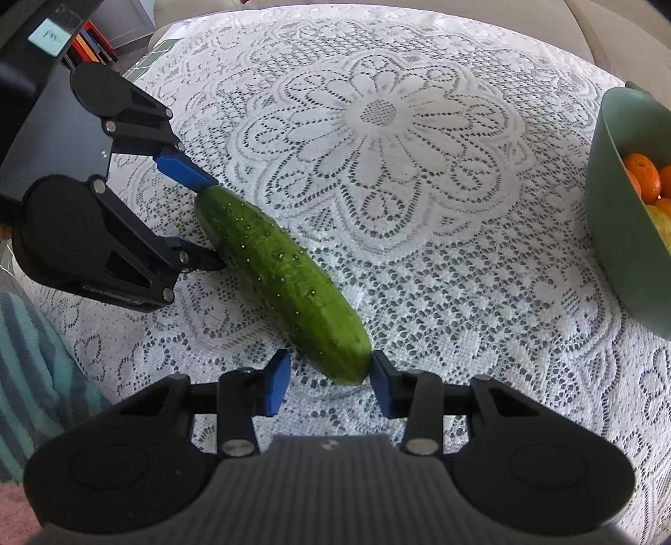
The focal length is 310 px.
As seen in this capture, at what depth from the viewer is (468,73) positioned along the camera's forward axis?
243mm

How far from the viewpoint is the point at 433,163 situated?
208 millimetres

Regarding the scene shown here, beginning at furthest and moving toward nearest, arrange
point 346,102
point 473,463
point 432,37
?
point 432,37, point 346,102, point 473,463

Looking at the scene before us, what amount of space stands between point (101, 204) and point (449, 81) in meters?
0.300

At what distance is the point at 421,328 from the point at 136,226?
15.9 cm

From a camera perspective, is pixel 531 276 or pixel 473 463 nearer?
pixel 473 463

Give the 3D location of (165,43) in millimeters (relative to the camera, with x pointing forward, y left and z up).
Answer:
(427, 331, 478)

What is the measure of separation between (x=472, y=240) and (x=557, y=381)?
0.104m

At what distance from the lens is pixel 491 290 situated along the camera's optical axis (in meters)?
0.171

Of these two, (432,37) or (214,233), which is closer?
(214,233)

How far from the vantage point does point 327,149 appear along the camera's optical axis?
22.8 centimetres

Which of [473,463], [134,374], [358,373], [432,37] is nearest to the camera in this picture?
[473,463]

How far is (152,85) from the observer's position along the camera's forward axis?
1.137ft

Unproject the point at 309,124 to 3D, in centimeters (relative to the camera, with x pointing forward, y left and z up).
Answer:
(24.3, 1.8, 13.4)

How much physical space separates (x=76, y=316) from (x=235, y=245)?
0.623 ft

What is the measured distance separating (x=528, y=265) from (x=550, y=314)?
34mm

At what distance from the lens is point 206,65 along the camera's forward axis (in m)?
0.332

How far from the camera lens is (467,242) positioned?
18.4 cm

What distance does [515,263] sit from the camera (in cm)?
17.3

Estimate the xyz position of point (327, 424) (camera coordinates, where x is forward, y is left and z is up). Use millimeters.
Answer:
(160, 1, -78)

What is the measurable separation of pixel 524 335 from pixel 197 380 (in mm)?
202

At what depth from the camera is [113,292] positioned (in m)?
0.109

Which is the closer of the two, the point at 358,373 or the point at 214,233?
the point at 358,373
